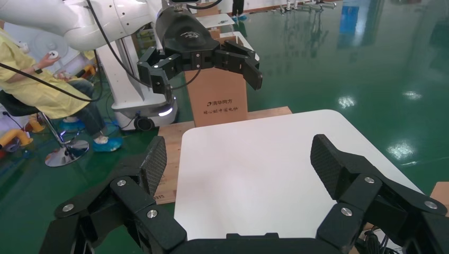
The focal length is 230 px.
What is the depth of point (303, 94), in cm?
229.0
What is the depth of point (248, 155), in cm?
69.4
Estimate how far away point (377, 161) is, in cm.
63.8
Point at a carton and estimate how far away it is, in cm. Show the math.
Pixel: (219, 101)
Edge pixels: (189, 100), (246, 91)
Size in the image = sqrt((246 - 189)^2 + (100 - 91)^2) = 58 px
Real size ≈ 37.0 cm
Distance from the camera = focal length * real size / size in the image = 230 * 37.0 / 58 = 146.7 cm
